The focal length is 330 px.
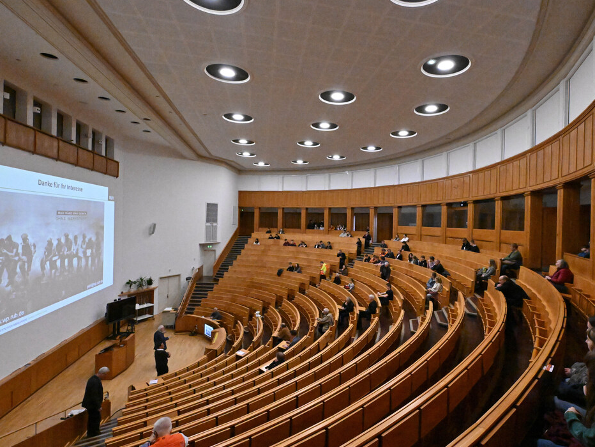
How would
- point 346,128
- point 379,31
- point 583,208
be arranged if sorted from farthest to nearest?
1. point 346,128
2. point 583,208
3. point 379,31

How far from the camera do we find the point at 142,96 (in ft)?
28.4

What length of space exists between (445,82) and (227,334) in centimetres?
995

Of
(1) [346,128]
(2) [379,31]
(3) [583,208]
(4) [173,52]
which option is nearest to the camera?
(2) [379,31]

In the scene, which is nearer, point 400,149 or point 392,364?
point 392,364

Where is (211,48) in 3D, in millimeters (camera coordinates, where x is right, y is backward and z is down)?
(-1504, -6009, -3129)

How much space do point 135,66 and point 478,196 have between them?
9.64 meters

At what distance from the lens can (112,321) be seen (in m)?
10.6

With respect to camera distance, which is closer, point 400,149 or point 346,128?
point 346,128

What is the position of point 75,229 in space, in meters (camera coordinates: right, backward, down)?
(-5.51, -8.77, 0.14)

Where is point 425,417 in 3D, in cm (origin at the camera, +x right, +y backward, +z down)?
(94, -230, 140)

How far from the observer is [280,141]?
1240 centimetres

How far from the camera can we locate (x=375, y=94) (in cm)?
756

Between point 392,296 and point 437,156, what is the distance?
7452 millimetres

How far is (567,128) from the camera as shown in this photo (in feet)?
18.1

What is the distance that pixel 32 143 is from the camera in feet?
23.8

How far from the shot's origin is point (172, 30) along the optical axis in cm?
551

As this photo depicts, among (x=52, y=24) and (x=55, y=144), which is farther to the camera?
(x=55, y=144)

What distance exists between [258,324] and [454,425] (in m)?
7.66

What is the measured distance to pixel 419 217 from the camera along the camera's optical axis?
13.1 meters

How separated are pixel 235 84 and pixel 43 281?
606cm

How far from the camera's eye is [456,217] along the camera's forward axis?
11.9 m

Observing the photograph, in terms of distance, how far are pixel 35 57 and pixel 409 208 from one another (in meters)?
13.8
